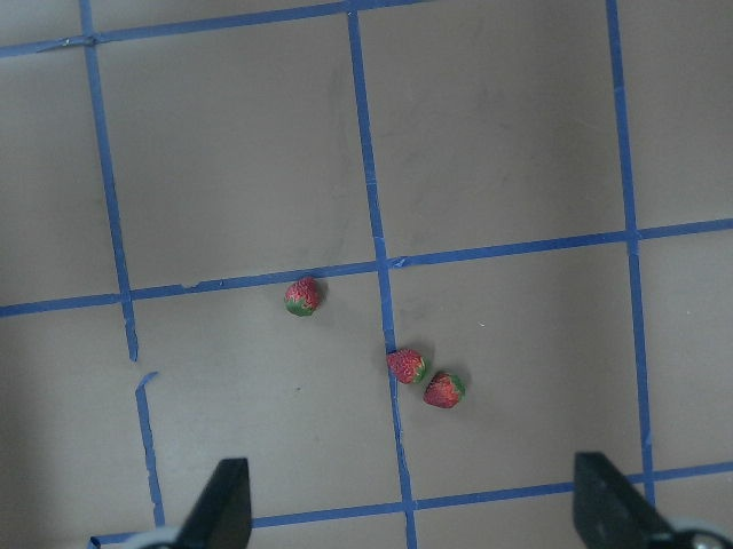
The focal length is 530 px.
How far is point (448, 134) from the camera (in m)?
0.492
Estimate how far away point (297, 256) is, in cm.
50.0
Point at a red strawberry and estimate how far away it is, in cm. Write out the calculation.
Location: (447, 389)
Opposite edges: (438, 407), (454, 374)
Size in pixels = sqrt((454 - 438)^2 + (407 - 374)^2) = 37 px
True size: about 3.3 cm
Depth = focal length * true size / size in pixels = 530 * 3.3 / 37 = 47.3 cm
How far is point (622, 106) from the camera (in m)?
0.490
